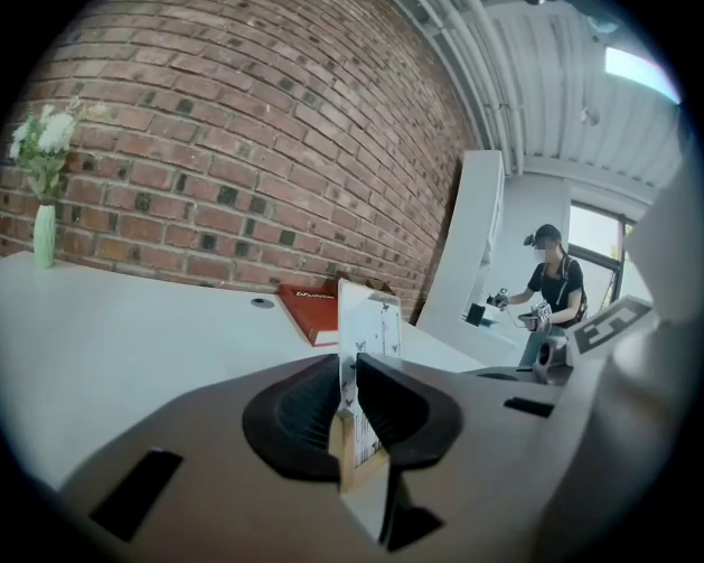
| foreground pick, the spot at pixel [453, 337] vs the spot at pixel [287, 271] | spot at pixel [287, 271] |
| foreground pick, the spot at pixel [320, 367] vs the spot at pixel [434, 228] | spot at pixel [320, 367] |
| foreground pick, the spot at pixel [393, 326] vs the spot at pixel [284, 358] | spot at pixel [393, 326] |
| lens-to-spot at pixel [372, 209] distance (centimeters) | 60.9 |
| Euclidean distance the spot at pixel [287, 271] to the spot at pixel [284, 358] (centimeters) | 29.2 |
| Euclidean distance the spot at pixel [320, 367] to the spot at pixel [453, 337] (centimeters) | 110.3 |
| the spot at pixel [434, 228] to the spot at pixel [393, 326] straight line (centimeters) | 106.3 |
